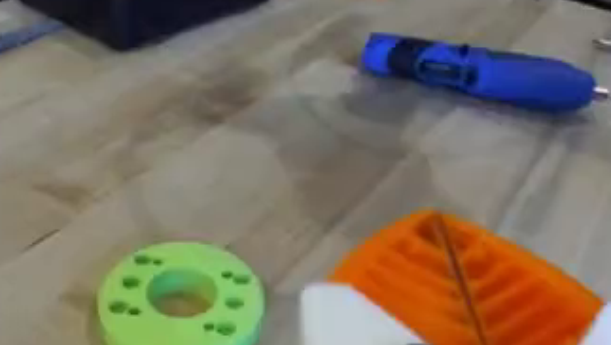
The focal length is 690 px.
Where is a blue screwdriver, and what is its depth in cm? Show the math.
Pixel: (536, 84)
Edges: (486, 98), (494, 51)
Size in pixels = sqrt((494 - 486)**2 + (98 - 51)**2) = 48 px
Actual size ~ 4.1 cm
Distance from the camera = focal length * actual size / size in pixels = 690 * 4.1 / 48 = 58.9 cm
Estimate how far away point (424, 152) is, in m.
0.551
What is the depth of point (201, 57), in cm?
64.9
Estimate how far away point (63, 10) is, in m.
0.662
